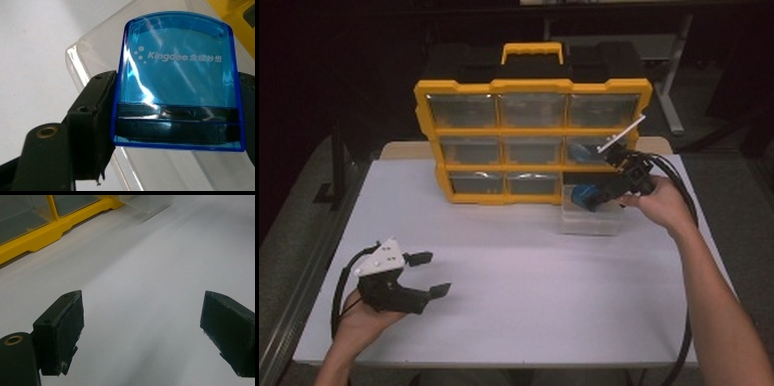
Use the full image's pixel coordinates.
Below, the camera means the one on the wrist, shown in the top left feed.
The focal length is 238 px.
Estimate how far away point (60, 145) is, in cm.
6.1
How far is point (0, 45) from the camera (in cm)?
27.4
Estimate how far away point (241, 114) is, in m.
0.082
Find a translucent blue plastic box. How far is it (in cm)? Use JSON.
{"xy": [177, 87], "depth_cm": 8.5}
